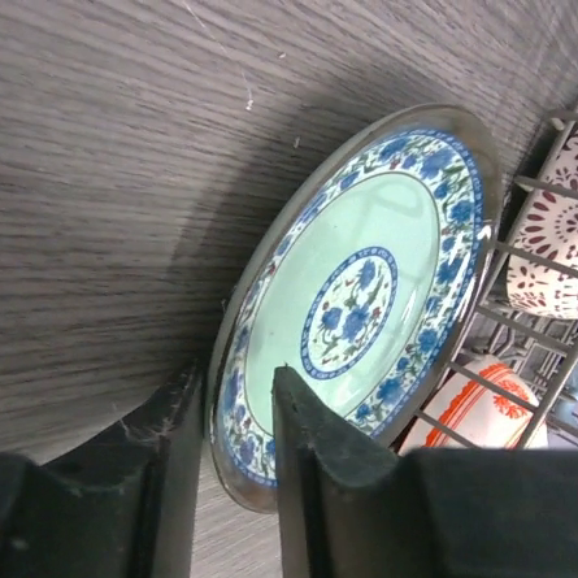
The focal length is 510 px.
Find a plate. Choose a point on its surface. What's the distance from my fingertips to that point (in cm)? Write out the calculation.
Where the fingertips would meet: pixel (236, 371), depth ≈ 14.9 cm
Plate: pixel (352, 295), depth ≈ 18.3 cm
Ahead = object depth - fingertip depth = 18.3 - 14.9 = 3.4 cm
Right of the fingertips ≈ 4.1 cm
Down from the fingertips ≈ -2.3 cm
Total distance = √(ahead² + right² + down²) = √(3.4² + 4.1² + (-2.3)²) = 5.8 cm
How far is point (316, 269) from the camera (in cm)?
16.2
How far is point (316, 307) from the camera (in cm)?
17.2
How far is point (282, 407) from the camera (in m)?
0.111
